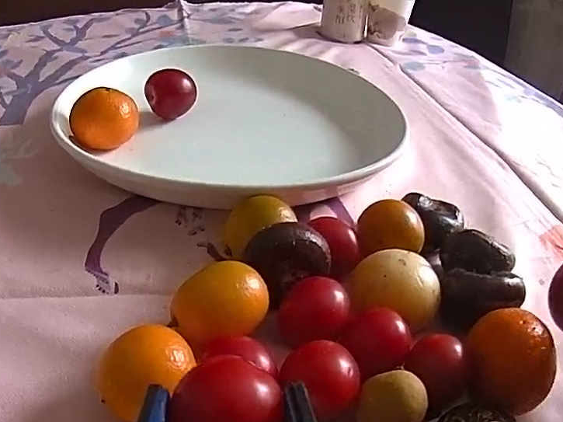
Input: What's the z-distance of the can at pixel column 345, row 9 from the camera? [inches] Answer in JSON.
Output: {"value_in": 22.6}
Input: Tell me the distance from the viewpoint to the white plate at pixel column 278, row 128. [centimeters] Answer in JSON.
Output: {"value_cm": 35.8}
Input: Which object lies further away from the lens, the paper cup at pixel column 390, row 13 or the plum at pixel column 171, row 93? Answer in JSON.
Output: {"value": "paper cup"}
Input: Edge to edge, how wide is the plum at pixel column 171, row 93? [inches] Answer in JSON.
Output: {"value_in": 1.5}
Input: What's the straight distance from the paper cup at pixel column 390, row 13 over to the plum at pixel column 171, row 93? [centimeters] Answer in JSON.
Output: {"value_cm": 43.2}
